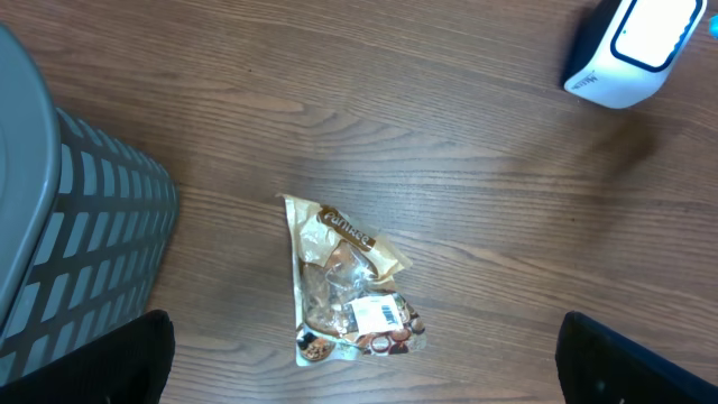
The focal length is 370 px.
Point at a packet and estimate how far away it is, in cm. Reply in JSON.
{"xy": [357, 320], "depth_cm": 42.2}
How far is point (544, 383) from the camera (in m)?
0.449
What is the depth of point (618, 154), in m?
0.464
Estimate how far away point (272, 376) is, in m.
0.417
